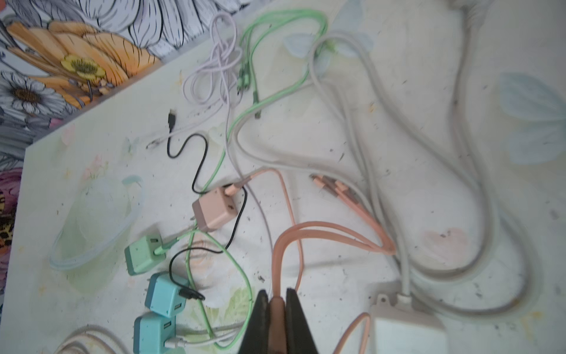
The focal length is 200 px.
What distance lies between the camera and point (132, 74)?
0.429 m

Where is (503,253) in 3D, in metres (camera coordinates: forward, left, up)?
(0.166, -0.189, -0.052)

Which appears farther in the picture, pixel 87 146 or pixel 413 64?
pixel 87 146

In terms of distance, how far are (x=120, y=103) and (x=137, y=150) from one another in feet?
0.403

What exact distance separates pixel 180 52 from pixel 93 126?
24.3 cm

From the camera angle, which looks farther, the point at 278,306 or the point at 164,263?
the point at 164,263

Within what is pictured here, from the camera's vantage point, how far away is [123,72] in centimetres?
42.2

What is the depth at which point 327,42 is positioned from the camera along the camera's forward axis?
0.257 meters

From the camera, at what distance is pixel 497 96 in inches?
7.29

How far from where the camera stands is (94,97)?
0.470 m

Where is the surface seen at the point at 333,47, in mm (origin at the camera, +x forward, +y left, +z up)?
(253, -72, 168)

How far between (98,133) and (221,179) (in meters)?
0.335

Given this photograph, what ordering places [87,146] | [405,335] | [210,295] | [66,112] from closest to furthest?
[405,335]
[210,295]
[87,146]
[66,112]

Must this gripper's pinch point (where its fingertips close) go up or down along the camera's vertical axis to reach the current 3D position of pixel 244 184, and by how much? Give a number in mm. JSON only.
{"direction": "up", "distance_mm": 54}

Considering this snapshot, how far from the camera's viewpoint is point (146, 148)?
1.146ft

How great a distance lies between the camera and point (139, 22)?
341 mm

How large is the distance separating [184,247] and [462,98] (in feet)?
1.195

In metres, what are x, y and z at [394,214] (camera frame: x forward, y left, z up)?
(0.195, -0.115, -0.026)

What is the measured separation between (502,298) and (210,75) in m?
0.405

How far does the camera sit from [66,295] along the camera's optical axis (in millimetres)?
361

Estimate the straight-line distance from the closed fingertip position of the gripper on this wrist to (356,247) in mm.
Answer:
138

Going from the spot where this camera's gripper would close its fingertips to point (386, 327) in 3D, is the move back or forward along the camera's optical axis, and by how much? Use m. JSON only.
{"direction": "forward", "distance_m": 0.068}

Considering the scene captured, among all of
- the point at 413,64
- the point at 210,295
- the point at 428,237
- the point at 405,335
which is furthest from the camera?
the point at 210,295

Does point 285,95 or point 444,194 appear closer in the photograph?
point 444,194

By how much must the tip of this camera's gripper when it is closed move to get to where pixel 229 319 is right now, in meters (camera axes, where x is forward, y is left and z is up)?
(0.149, 0.057, -0.100)

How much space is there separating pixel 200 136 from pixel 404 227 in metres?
0.294

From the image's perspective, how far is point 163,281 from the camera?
0.255m
